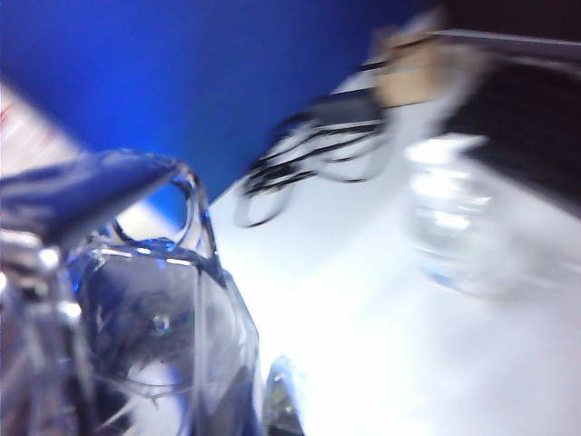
### Of pixel (261, 132) and pixel (283, 278), which one is farther from the camera?
pixel (261, 132)

### depth of pixel (238, 189) relative to pixel (428, 94), how much more
Answer in centimeters.
about 8.9 centimeters

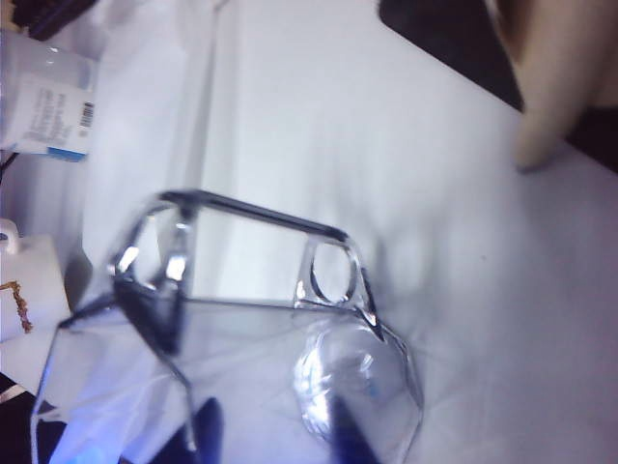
### Of pixel (603, 96) and pixel (218, 36), which one is farther from the camera?
pixel (218, 36)

### depth of pixel (75, 199) relative to pixel (569, 217), how much more
Answer in centimeters.
about 24.9 centimeters

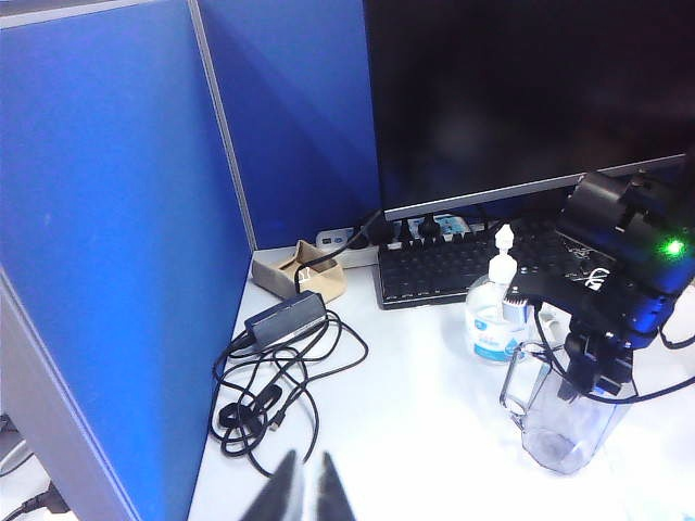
### Of pixel (421, 246) and pixel (73, 313), which one is farther from the camera?
pixel (421, 246)

### depth of pixel (243, 406) relative to pixel (47, 168), how much more
Answer in centimeters.
about 27.2 centimeters

